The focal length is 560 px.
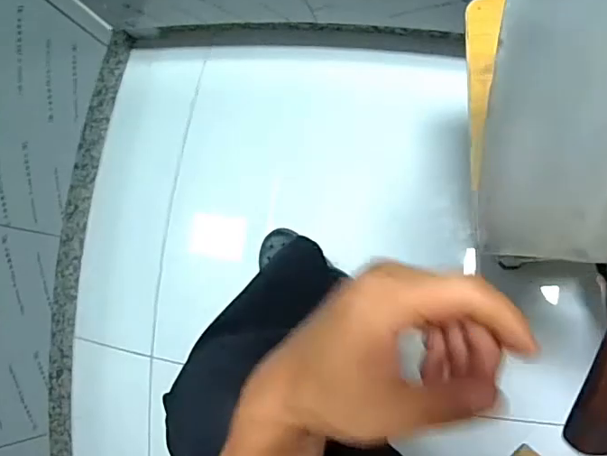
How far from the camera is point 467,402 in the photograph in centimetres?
23.3

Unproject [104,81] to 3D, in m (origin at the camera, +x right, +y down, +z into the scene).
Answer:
(-0.442, -0.301, 1.101)

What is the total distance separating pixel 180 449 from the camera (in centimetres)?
43.3

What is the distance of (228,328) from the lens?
0.50m

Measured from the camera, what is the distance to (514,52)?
18.8 cm

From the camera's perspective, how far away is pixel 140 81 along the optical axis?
1.11 meters

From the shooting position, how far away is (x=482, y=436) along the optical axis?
0.78 meters

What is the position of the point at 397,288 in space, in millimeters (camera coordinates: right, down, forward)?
(42, 27, 246)

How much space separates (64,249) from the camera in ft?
3.58

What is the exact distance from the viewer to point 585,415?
0.23 meters

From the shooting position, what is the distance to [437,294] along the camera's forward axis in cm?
23.9
